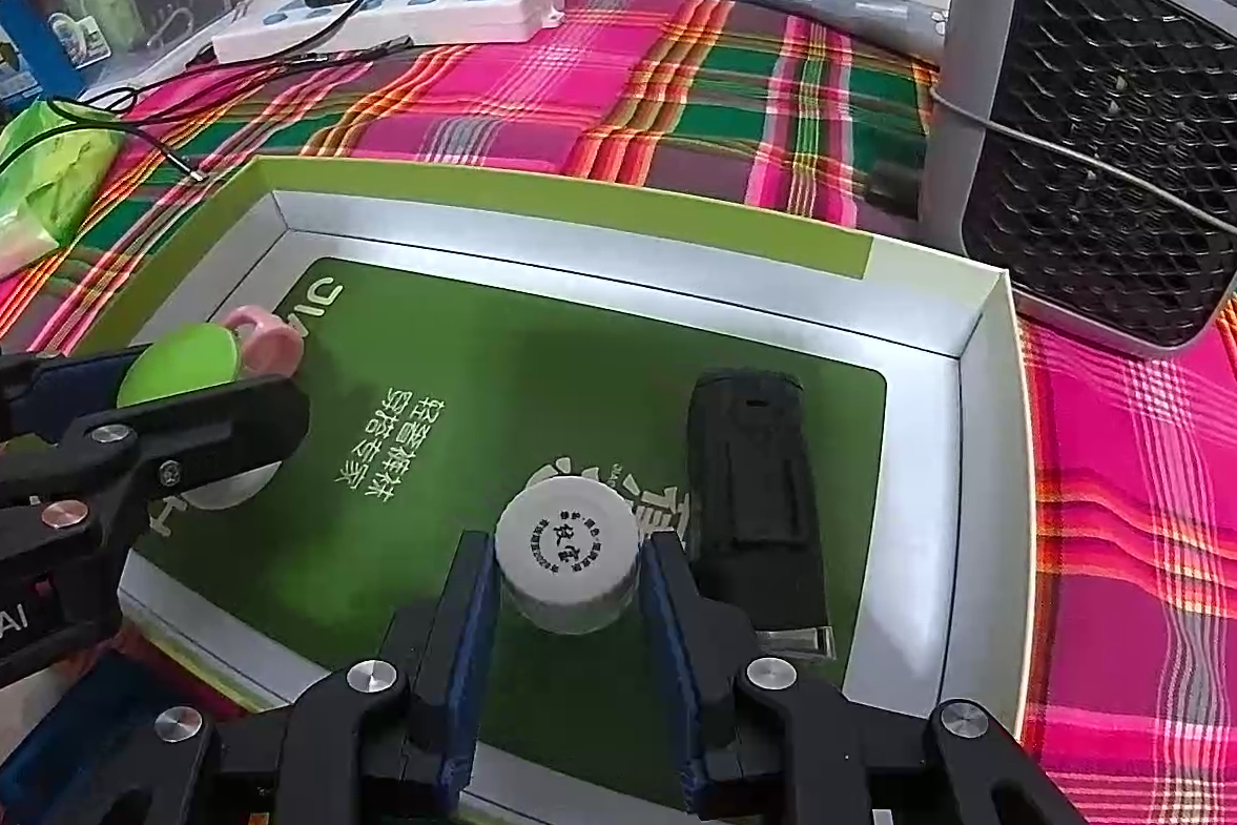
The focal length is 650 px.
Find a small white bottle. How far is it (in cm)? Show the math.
Location: (567, 552)
Edges: (556, 633), (574, 475)
Size in pixels = √((574 − 556)² + (633 − 475)²) = 159 px
Physical size ≈ 3.0 cm
Depth = focal length × physical size / size in pixels = 650 × 3.0 / 159 = 12.3 cm
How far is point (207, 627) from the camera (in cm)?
13.2
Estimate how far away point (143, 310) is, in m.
0.172
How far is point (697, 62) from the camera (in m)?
0.294
